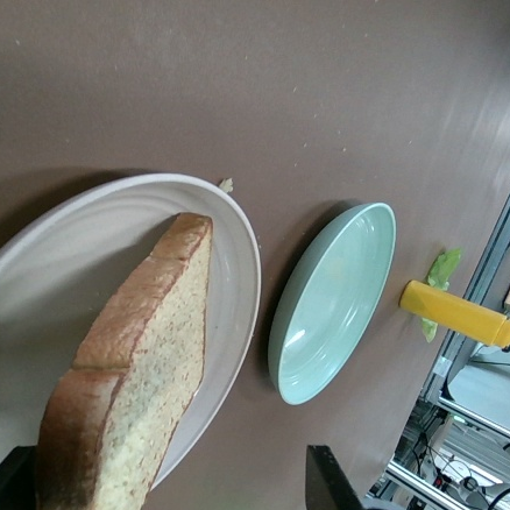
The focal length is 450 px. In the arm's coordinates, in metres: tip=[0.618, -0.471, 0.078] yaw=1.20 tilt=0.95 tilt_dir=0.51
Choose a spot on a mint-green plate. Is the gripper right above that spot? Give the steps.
Mint-green plate: at (334, 285)
Spot straight below the gripper: (142, 427)
Offset right in the picture ≈ 0.279 m
Offset up in the picture ≈ -0.114 m, ignoring height (the point only appears above the landing spot because of the viewpoint)
Picture right, in the arm's axes = (cos(yaw), sin(yaw)) = (cos(1.20), sin(1.20)) = (0.362, 0.932)
Picture up, in the arm's axes = (-sin(yaw), cos(yaw)) = (-0.932, 0.362)
Move = offset right * picture right + offset up * picture up = 0.279 * (0.362, 0.932) + (-0.114) * (-0.932, 0.362) = (0.207, 0.219) m
New position = tip + move = (0.618, -0.471) + (0.207, 0.219) = (0.825, -0.252) m
Distance to move = sqrt(0.207^2 + 0.219^2) = 0.301 m
Lined up (within 0.02 m)? 0.301 >= 0.02, so no
